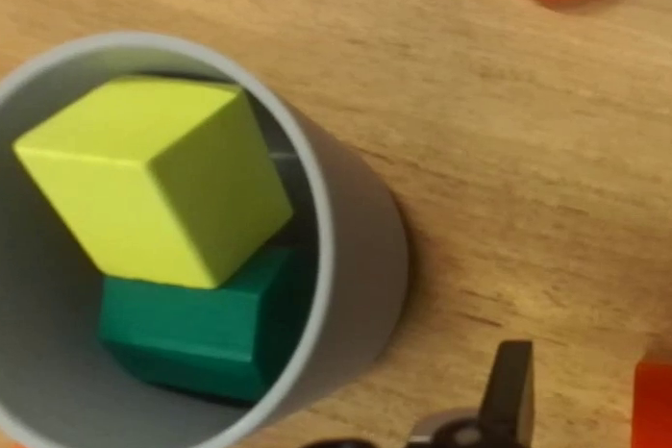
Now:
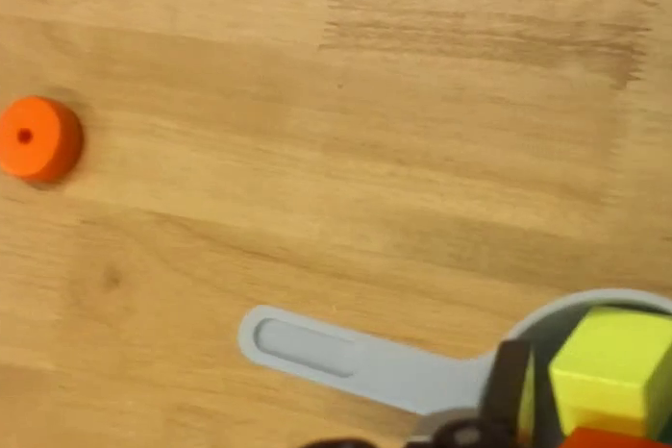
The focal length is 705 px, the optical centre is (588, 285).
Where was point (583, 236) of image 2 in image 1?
[247, 27]
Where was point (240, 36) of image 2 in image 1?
out of view
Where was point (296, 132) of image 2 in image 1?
out of view
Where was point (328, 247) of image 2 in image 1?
out of view
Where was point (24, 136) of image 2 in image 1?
out of view
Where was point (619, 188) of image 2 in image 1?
out of view
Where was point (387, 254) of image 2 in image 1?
out of view
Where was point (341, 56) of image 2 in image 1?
out of view
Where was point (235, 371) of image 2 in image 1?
out of view
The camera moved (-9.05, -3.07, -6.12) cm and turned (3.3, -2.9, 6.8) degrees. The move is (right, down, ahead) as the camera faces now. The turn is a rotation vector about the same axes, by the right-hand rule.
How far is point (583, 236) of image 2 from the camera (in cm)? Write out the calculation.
Match in image 1: (247, 27)
Lens distortion: small
With the camera's turn undone = (247, 27) rotated by (-3.3, 2.9, -6.8) degrees = (271, 116)
Parallax in x = 271 − 583 = -312 px
Pixels from centre = 271 − 588 = -317 px
Depth = (focal length × move right − pixels from centre × move ahead) / parallax = (705 × (-9.05) − (-317) × (-6.12)) / (-312) = (-6380.25 − 1940.04) / (-312) = -8320.29 / (-312) = 26.7 cm
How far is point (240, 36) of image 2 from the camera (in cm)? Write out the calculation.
Match in image 1: out of view, so can't triangulate
Depth by eye ≈ 30.0 cm
